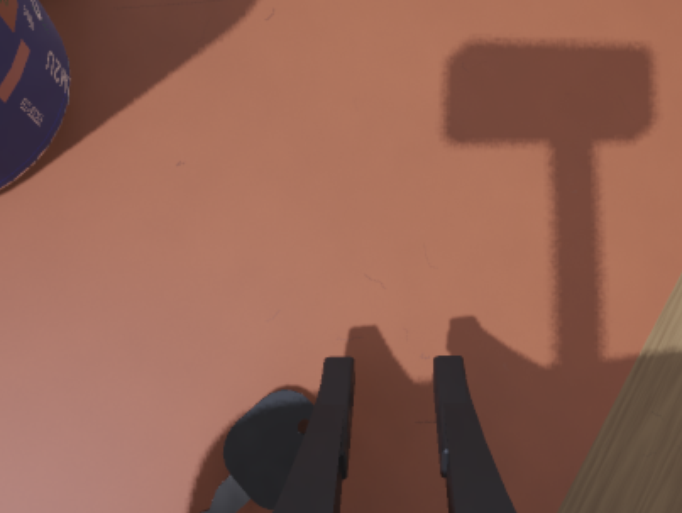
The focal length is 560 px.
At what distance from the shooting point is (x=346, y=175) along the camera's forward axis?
177mm

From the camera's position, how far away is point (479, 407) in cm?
17.1

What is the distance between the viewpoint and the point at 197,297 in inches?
6.51

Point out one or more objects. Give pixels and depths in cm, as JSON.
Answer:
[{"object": "key", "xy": [251, 466], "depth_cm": 15.8}]

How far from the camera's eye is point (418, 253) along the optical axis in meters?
0.18

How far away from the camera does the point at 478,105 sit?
18.7 centimetres

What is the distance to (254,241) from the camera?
0.557ft

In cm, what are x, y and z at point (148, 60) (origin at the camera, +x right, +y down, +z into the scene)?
(-5.7, -5.9, 17.4)

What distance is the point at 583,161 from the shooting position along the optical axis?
0.19 metres

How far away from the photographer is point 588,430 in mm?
174
